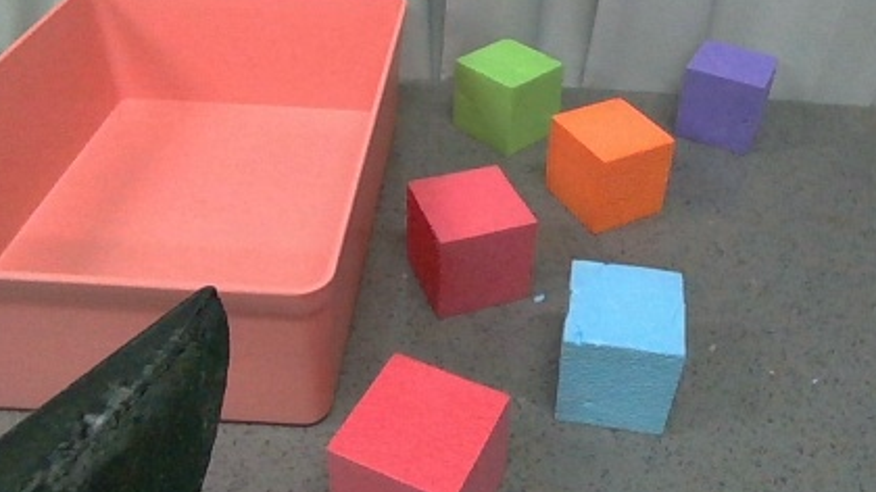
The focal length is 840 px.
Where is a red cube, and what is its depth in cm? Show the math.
Location: (468, 219)
Edges: (459, 171), (486, 304)
Span in pixels = sqrt((486 - 459)^2 + (304 - 171)^2) = 136 px
Physical span: about 8.2 cm
Distance from the camera = focal length * physical span / span in pixels = 840 * 8.2 / 136 = 50.6 cm
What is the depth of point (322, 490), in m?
0.395
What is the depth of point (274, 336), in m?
0.379
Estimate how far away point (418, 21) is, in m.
0.736
